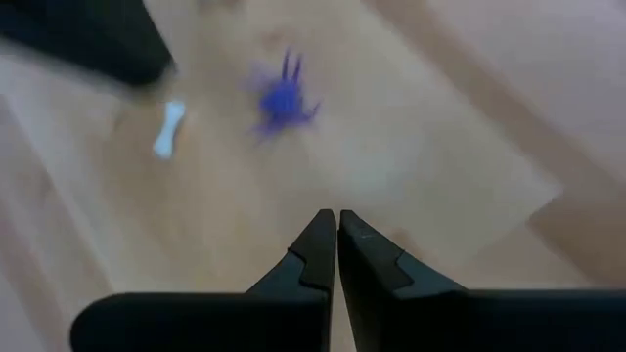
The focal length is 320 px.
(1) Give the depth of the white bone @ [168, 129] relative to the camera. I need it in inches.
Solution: 6 inches
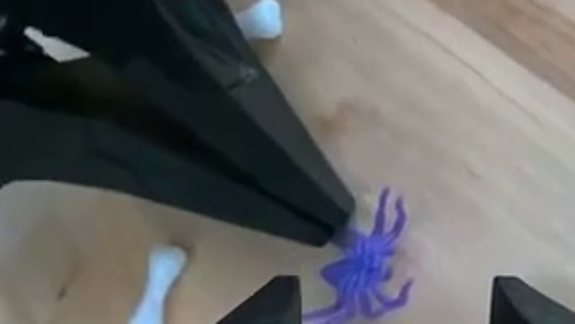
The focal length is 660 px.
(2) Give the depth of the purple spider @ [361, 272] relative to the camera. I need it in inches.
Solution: 5 inches
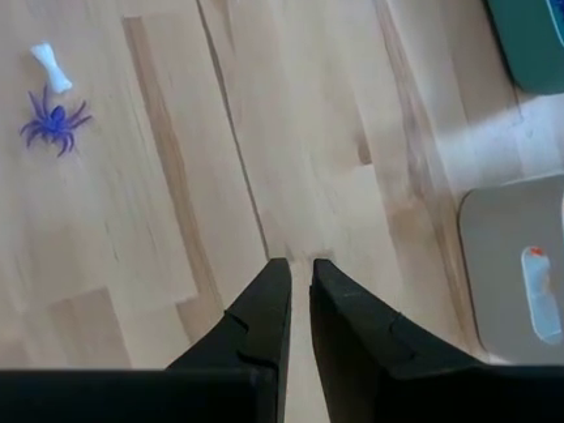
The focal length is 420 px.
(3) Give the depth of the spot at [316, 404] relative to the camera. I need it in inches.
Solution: 10 inches
